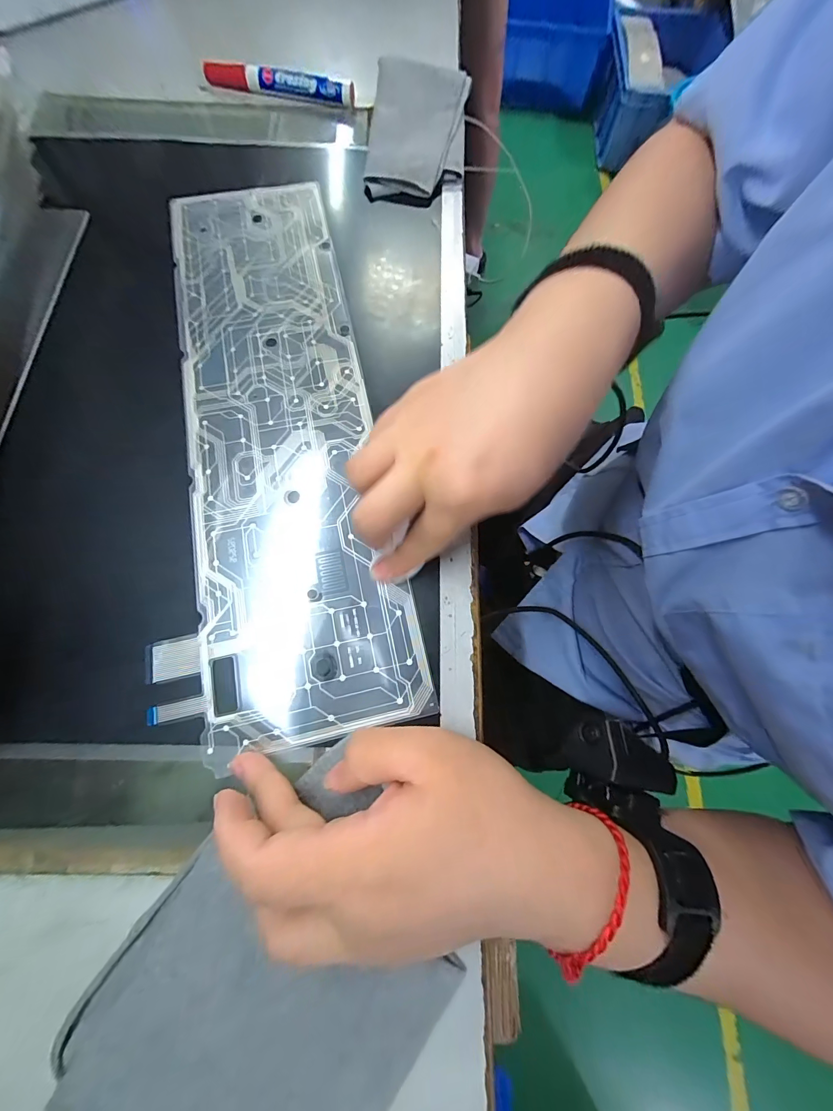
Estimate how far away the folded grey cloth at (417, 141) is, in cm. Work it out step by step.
Opposite edges: (424, 62), (406, 205)
True size ≈ 12.3 cm
Apparent size = √((424 − 406)² + (205 − 62)²) = 144 px
Focal length ≈ 380 px
Distance from the camera = focal length × true size ÷ apparent size = 380 × 12.3 ÷ 144 = 32.5 cm
